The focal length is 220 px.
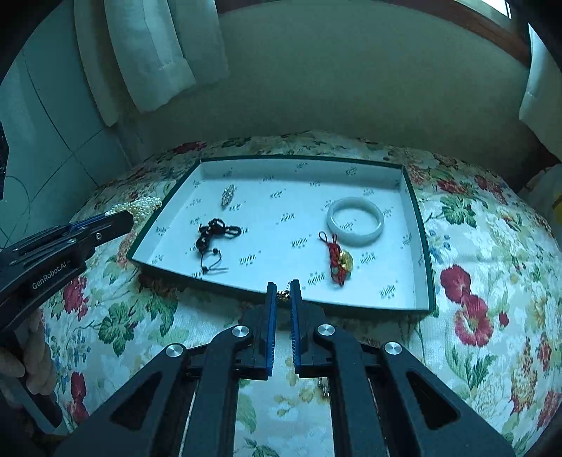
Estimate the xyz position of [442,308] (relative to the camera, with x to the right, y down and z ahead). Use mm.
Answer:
(161, 74, 166)

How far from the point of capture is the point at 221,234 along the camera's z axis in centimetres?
25.9

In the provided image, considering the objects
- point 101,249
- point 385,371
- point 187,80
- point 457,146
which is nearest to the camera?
point 385,371

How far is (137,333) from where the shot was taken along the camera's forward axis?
0.605ft

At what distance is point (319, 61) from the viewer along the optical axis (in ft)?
1.177

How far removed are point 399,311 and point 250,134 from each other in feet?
1.743

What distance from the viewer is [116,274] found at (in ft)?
0.796

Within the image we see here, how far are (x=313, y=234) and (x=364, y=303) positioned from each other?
0.320 ft

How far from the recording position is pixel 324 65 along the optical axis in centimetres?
36.5

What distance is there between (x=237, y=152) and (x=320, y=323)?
43.8 cm

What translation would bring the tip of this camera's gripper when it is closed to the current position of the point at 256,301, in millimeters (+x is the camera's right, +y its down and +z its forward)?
(-26, 26, 66)

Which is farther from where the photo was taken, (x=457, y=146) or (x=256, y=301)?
(x=457, y=146)

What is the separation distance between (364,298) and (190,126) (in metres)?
0.622

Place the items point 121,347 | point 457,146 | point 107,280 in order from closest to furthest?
point 121,347, point 107,280, point 457,146

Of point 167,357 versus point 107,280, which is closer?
point 167,357

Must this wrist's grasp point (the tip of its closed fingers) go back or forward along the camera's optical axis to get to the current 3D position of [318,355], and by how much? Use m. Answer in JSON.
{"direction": "back", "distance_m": 0.063}

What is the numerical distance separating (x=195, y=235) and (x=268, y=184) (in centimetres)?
12.9

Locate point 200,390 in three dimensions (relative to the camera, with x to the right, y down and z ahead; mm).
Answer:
(-23, 43, 45)

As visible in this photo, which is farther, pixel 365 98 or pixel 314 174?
pixel 365 98

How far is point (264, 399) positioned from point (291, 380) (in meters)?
0.029

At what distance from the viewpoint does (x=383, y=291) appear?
7.48 inches

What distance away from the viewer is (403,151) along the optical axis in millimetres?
387

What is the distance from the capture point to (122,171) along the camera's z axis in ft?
2.047

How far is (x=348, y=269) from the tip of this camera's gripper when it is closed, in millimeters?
98

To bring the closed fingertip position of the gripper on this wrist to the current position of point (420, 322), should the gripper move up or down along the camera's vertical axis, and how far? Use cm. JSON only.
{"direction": "down", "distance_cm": 4.6}

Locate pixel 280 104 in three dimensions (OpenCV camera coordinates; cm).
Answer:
(-0.7, -32.1, 45.8)

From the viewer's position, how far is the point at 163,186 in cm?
36.8
